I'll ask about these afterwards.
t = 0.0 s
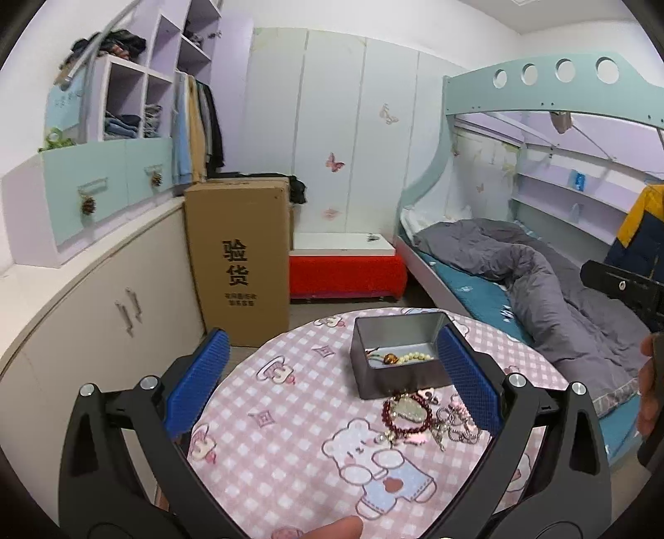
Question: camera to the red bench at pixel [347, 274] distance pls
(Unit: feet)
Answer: 5.1

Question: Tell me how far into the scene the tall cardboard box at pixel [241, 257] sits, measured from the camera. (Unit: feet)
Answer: 3.5

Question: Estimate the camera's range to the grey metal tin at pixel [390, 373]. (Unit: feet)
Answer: 0.9

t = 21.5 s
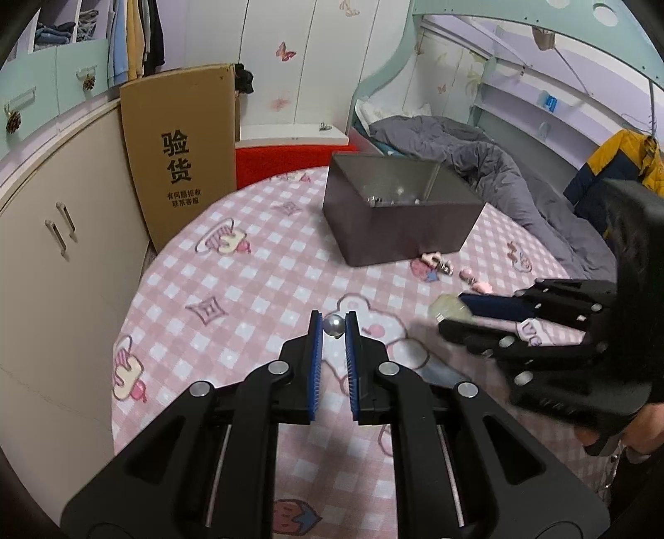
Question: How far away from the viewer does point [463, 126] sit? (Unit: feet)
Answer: 4.8

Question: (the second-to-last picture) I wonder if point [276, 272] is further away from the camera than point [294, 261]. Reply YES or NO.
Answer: NO

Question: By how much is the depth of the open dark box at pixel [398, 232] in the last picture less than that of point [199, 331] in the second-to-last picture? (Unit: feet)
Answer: 3.0

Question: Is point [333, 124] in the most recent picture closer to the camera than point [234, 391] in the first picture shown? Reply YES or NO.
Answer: NO

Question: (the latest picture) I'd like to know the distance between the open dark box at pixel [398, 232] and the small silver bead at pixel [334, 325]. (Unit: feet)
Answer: 0.4

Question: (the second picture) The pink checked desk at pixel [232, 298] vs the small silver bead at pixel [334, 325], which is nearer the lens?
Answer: small silver bead

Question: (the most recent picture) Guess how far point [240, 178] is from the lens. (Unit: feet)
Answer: 4.3

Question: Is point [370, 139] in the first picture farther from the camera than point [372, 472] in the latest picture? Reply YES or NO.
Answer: YES

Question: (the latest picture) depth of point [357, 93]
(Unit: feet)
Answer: 4.8

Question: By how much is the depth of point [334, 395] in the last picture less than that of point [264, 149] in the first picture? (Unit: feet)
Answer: 4.5

